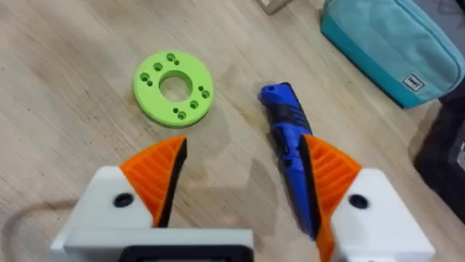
Q: Grasp planning: width of the bright-green disc? Answer in cm. A rough figure will do.
A: ~9 cm
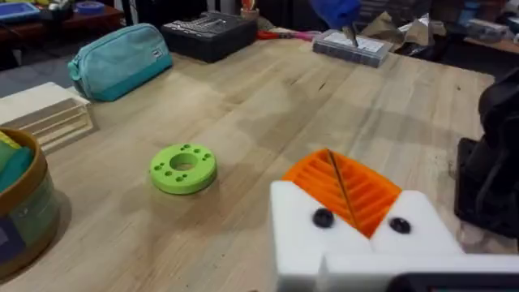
Q: Grasp planning: width of the green disc? Answer in cm. A rough figure will do.
A: ~9 cm
